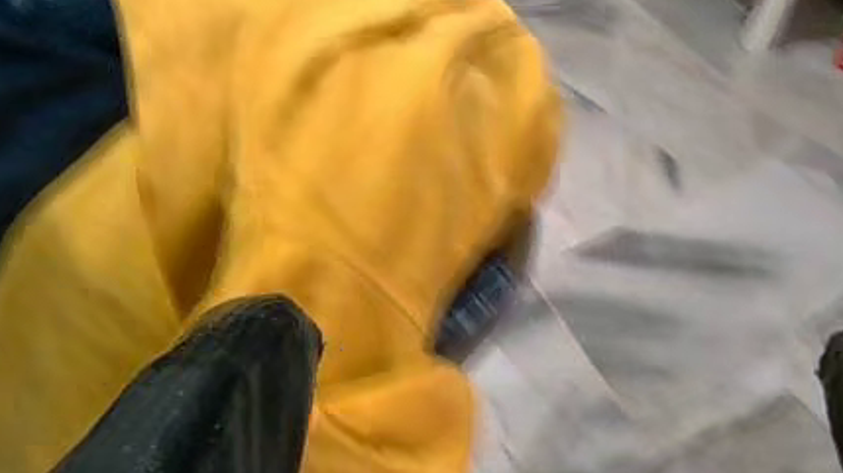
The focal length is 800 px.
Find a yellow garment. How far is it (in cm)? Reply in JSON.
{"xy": [337, 138], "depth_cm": 27.6}
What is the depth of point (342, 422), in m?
0.251
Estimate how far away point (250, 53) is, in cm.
28.9
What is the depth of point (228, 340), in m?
0.079
